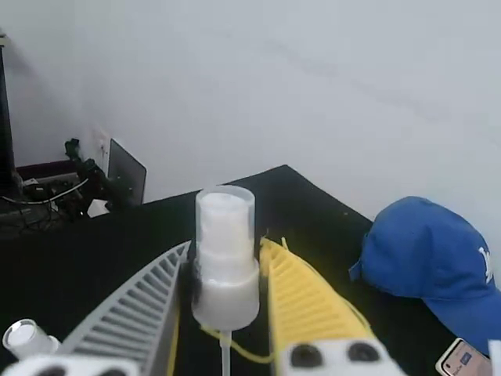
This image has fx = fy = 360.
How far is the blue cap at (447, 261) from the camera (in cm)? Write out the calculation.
True span ≈ 12.5 cm
Edge pixels: (425, 302), (469, 223)
Span in pixels = sqrt((469 - 425)^2 + (302 - 223)^2) = 90 px
Depth = focal length * true span / span in pixels = 360 * 12.5 / 90 = 50.0 cm
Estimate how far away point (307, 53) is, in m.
0.72
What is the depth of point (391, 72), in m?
0.60
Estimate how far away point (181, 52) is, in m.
1.03
